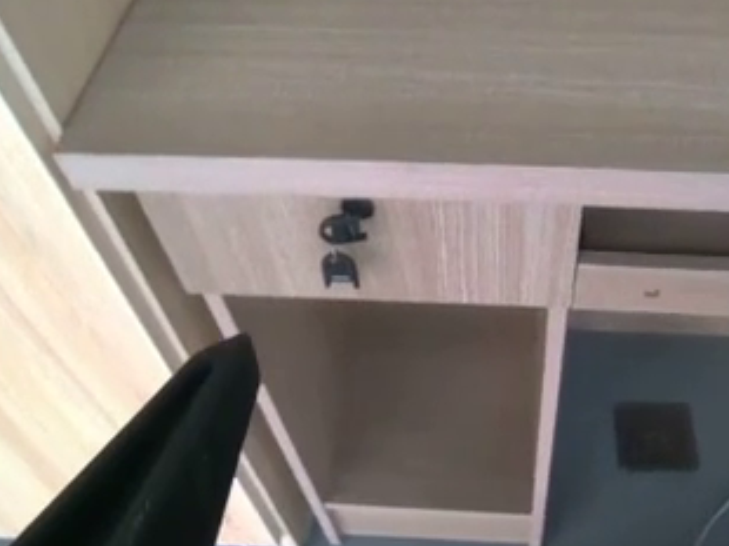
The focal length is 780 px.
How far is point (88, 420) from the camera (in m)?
0.683
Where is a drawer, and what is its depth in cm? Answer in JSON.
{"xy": [452, 252], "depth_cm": 50.1}
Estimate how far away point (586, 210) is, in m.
0.513
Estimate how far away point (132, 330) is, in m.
0.568
